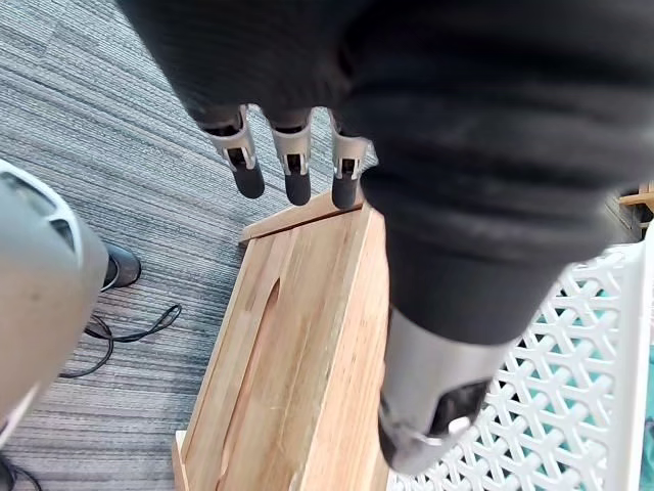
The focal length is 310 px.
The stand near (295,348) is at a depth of 25.6 centimetres.
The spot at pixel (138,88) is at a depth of 53.4 centimetres.
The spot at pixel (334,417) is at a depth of 20.2 centimetres.
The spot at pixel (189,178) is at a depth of 57.2 centimetres.
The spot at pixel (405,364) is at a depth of 6.3 centimetres.
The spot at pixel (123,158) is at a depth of 52.2 centimetres.
